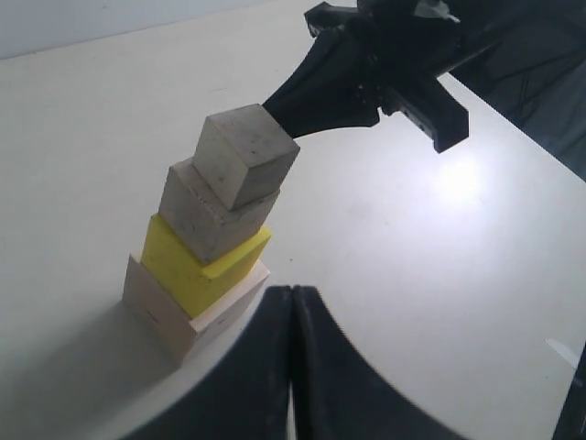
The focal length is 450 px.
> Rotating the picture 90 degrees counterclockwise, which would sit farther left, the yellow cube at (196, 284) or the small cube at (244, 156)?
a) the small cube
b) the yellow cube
a) the small cube
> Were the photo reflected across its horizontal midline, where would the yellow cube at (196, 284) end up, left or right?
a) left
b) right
a) left
